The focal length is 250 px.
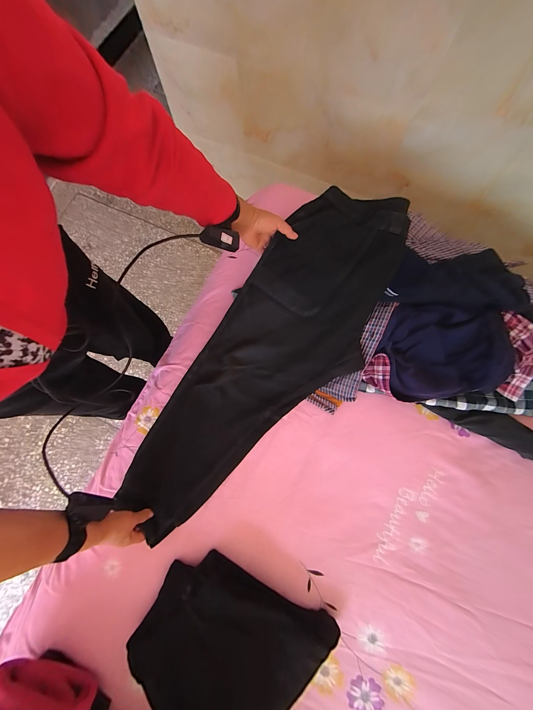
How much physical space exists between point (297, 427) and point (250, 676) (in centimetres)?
44.5

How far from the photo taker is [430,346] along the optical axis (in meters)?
0.544

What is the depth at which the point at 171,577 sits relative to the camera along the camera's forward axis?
514 mm

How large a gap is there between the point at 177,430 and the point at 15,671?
1.618 feet

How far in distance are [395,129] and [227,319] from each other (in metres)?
0.793

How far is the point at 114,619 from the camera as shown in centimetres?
50.9

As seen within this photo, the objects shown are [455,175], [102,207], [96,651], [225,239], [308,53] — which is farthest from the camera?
[102,207]

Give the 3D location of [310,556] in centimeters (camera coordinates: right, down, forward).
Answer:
(9.7, 43.9, 53.5)

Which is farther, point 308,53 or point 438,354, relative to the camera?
point 308,53

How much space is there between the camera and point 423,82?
0.640m

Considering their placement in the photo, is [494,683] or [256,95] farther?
[256,95]

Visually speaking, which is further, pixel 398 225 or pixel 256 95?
pixel 256 95

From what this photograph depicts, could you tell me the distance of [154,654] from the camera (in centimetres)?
46.9

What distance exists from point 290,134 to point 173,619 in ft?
4.685

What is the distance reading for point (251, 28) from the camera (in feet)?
2.207

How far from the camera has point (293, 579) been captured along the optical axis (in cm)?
52.8

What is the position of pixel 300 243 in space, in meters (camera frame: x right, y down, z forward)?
(0.076, -0.245, 0.540)

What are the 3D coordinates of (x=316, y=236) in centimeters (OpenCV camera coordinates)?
(10.9, -25.9, 53.6)

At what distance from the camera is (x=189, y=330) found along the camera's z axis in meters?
0.667

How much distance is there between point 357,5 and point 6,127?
86.3cm

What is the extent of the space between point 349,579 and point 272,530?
18.5 centimetres

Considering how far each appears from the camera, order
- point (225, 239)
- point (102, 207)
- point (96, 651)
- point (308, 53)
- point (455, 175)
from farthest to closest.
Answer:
point (102, 207), point (455, 175), point (308, 53), point (96, 651), point (225, 239)

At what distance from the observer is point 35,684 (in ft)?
1.479
